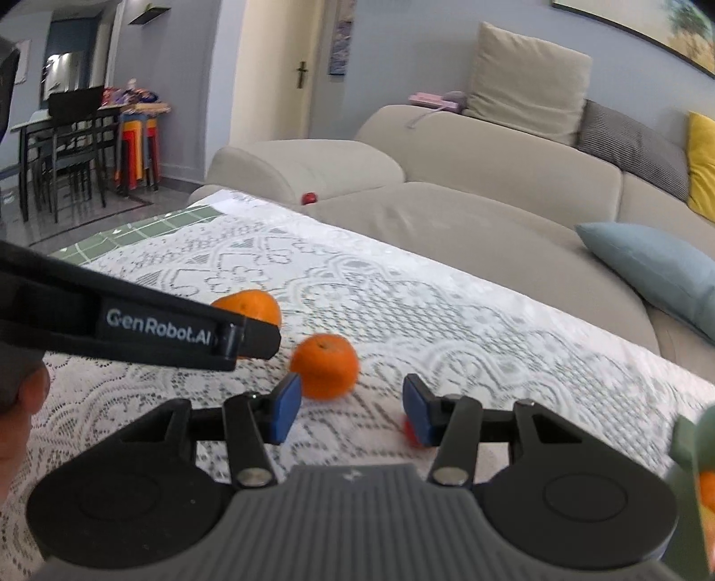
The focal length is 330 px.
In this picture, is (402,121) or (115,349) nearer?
(115,349)

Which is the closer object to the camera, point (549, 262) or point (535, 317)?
point (535, 317)

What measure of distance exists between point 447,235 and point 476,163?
2.103 ft

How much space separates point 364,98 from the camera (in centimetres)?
133.8

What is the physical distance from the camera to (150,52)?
181.2cm

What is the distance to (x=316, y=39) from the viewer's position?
7.368ft

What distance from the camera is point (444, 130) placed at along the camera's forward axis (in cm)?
105.2

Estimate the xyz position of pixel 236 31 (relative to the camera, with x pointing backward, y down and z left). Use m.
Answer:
(-1.602, -1.816, 0.784)

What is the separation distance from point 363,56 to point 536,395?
1590mm

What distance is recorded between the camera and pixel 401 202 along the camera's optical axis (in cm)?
67.6

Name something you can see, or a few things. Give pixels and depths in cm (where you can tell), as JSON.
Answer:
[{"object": "held orange", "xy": [250, 306], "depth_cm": 16.8}, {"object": "loose orange", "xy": [325, 364], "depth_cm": 19.3}, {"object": "red tomato", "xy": [408, 431]}, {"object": "green bowl", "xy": [691, 443]}]

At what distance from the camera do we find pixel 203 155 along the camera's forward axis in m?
1.950

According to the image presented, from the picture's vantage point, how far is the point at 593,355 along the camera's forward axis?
0.954 ft

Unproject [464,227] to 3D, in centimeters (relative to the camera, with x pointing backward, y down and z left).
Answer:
(-58.8, -13.7, -20.6)

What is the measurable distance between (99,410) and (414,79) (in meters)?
1.504

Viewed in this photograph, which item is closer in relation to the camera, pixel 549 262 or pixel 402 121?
pixel 549 262

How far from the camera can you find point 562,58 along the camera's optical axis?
0.783 m

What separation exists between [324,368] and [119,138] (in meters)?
2.735
